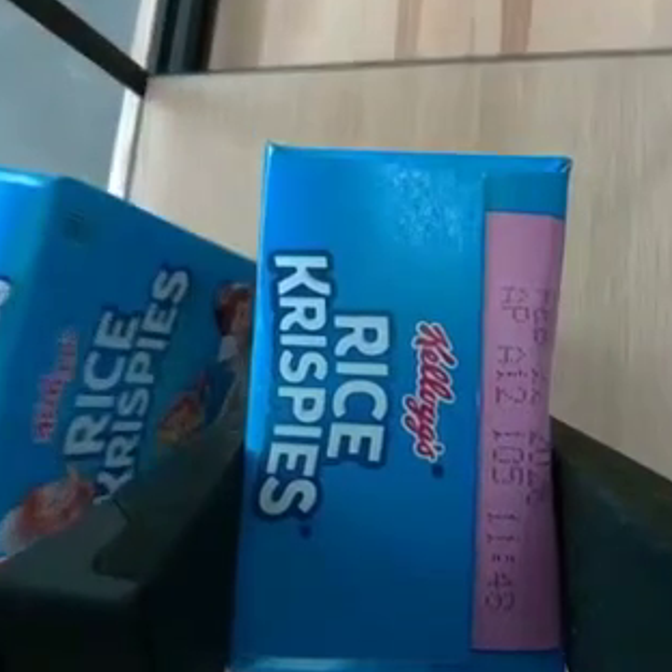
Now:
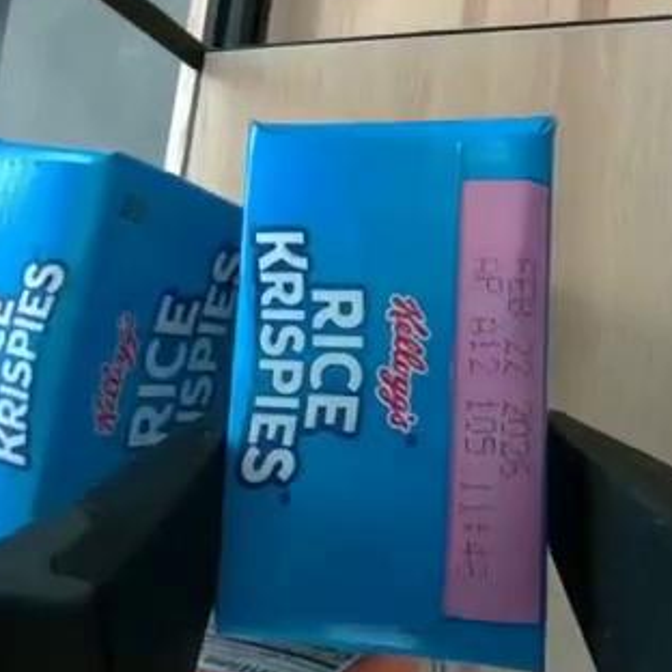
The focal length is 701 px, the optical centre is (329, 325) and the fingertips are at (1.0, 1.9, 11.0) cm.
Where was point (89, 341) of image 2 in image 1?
[30, 353]
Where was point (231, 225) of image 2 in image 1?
[173, 246]
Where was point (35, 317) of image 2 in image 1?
out of view
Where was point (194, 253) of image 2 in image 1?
[135, 272]
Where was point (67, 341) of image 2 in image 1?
[9, 352]
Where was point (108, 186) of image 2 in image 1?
[54, 206]
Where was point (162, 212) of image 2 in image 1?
[106, 232]
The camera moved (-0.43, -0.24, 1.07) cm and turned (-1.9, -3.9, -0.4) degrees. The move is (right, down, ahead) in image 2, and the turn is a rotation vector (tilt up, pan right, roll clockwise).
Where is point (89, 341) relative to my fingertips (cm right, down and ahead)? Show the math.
Match in image 1: (30, 353)
Lens distortion: small, but the point shifts too little to triangulate reliably
Depth: about 11.6 cm
Right of the camera = (x - centre x) * depth / focal length = (89 - 329) * 11.6 / 701 = -4.0 cm
Down from the camera = (y - centre y) * depth / focal length = (341 - 325) * 11.6 / 701 = 0.3 cm
From the fingertips = (right, down, depth) - fingertips = (-4.0, 0.3, 11.6) - (1.0, 1.9, 11.0) = (-5.0, -1.6, 0.6) cm
Is that point where the fingertips would close? no
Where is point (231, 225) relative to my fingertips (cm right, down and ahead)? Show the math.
Match in image 1: (173, 246)
Lens distortion: small
Without the rotation = (173, 246) rotated by (1.9, 3.9, 0.4) degrees = (222, 223)
Disparity in x = 222 - 231 = -9 px, too small to triangulate
Depth: about 14.0 cm
Right of the camera = (x - centre x) * depth / focal length = (231 - 329) * 14.0 / 701 = -2.0 cm
Down from the camera = (y - centre y) * depth / focal length = (225 - 325) * 14.0 / 701 = -2.0 cm
From the fingertips = (right, down, depth) - fingertips = (-2.0, -2.0, 14.0) - (1.0, 1.9, 11.0) = (-3.0, -3.9, 3.0) cm
Is that point where the fingertips would close? no
